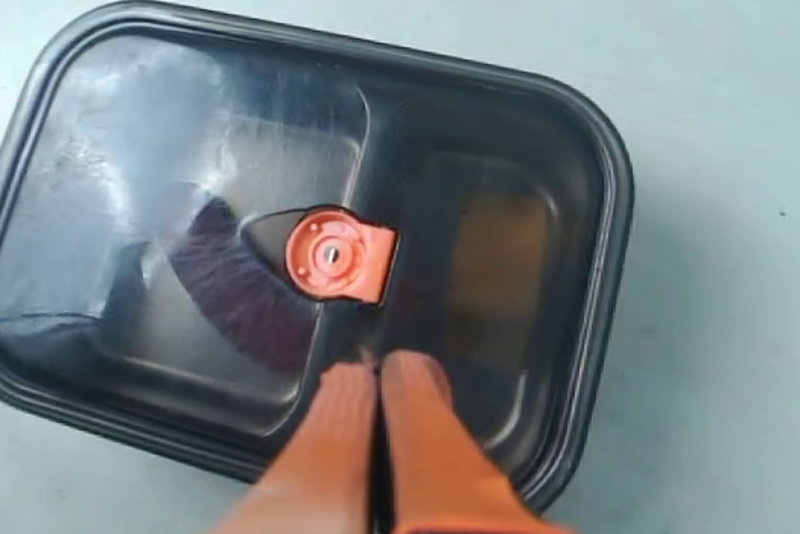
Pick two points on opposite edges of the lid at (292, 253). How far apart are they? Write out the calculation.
Real size: about 15.0 cm
Edges: (248, 476), (336, 36)
Apparent size = sqrt((336 - 248)^2 + (476 - 36)^2) = 449 px
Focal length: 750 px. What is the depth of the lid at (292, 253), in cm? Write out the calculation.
Depth = focal length * real size / apparent size = 750 * 15.0 / 449 = 25.1 cm
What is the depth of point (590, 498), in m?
0.29
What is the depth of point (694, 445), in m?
0.29
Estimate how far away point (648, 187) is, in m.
0.31
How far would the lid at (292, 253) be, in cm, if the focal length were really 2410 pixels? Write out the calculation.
Depth = focal length * real size / apparent size = 2410 * 15.0 / 449 = 80.5 cm
